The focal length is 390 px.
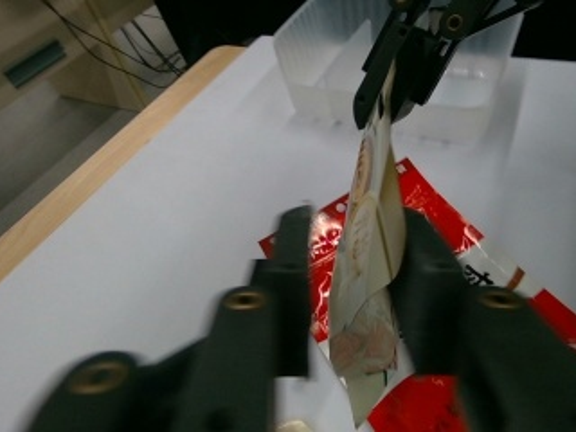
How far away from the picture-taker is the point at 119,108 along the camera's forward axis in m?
1.798

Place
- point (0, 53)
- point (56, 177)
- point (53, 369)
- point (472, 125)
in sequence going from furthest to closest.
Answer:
1. point (56, 177)
2. point (0, 53)
3. point (472, 125)
4. point (53, 369)

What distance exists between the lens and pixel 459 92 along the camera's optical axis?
551mm

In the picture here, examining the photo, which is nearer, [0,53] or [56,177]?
[0,53]

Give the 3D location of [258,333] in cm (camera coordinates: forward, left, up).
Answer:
(6.4, 0.5, -1.9)

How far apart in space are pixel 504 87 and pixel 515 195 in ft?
0.648

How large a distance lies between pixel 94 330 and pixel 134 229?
149 millimetres

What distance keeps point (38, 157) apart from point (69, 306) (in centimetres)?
165.8

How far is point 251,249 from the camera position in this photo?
46.0 centimetres

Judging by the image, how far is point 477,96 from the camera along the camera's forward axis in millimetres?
536

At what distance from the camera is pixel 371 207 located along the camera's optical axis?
3.64 inches

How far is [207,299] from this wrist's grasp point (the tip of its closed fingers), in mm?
296

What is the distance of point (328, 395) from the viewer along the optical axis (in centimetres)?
31.4

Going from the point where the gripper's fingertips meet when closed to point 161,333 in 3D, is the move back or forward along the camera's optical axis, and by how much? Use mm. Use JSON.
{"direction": "forward", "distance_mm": 229}

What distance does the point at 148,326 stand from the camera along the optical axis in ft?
1.135

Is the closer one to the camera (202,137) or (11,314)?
(11,314)

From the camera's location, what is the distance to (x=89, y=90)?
67.86 inches

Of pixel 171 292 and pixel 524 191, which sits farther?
pixel 524 191

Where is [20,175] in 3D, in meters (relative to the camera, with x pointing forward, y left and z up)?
(1.580, 1.045, 0.159)

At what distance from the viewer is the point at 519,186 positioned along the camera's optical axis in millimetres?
437

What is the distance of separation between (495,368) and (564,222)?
0.431 meters

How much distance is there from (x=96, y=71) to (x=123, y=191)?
1368mm

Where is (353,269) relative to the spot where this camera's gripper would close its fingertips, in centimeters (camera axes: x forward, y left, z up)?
(-1.7, 0.0, -0.6)

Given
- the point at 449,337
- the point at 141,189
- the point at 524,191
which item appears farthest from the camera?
the point at 141,189

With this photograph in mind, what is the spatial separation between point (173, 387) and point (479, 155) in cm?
49.9

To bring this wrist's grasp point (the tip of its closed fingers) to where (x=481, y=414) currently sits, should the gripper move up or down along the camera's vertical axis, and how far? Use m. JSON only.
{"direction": "down", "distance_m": 0.025}

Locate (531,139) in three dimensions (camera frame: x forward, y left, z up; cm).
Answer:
(47.4, -30.8, 9.7)
